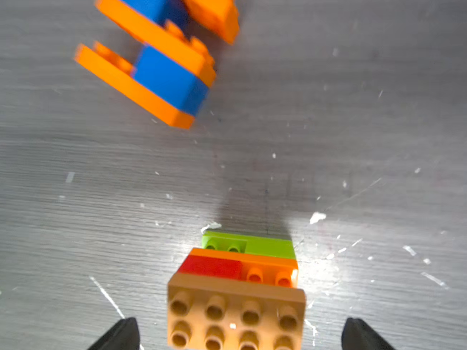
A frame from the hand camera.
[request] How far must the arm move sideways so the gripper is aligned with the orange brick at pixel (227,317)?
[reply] left by 1.0 cm
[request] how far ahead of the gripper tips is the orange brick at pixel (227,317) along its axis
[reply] 1.0 cm
